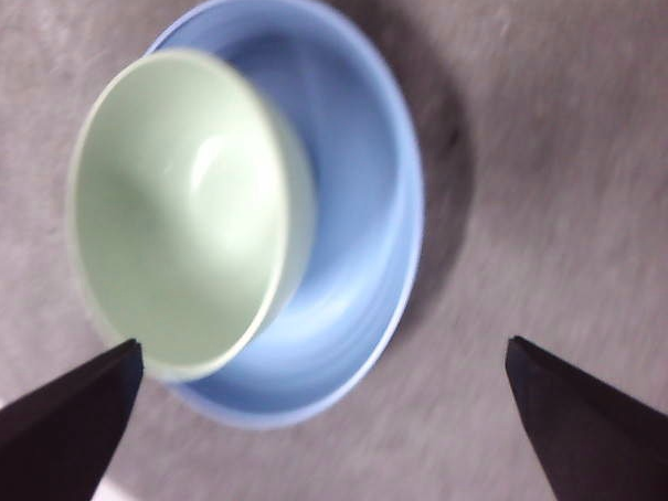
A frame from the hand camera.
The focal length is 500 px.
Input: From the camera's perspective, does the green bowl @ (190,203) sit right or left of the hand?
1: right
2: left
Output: 2
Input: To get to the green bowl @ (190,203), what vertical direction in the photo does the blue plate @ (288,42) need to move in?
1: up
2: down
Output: 2
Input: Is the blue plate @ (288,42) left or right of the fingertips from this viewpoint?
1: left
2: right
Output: 1
